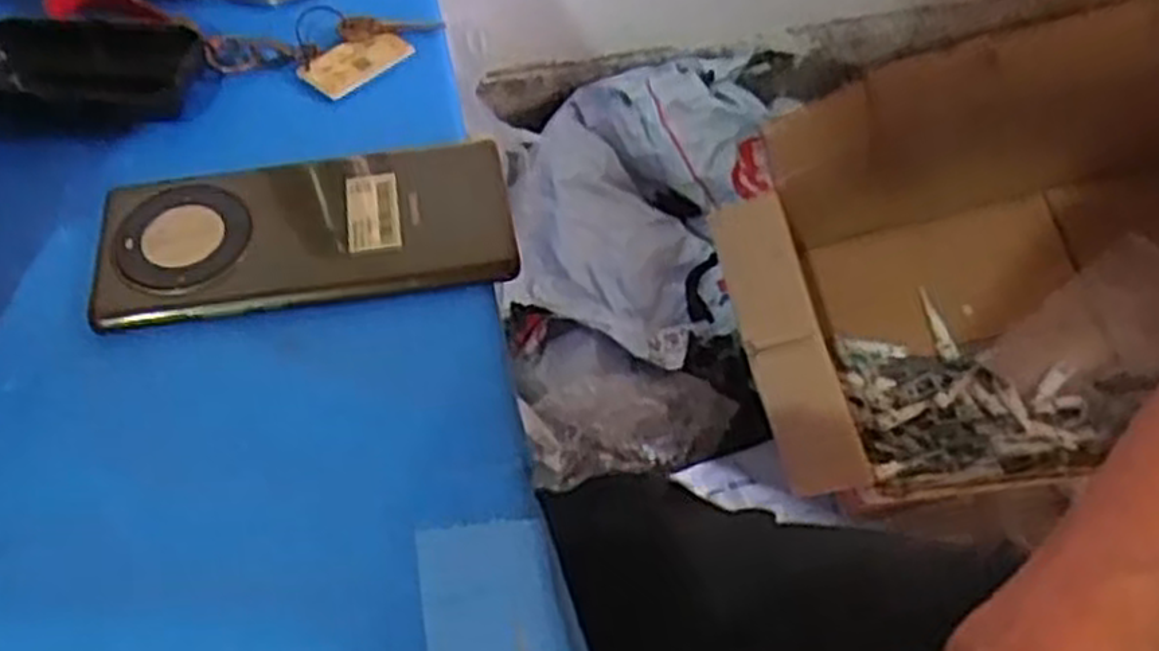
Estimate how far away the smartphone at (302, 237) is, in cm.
40.7
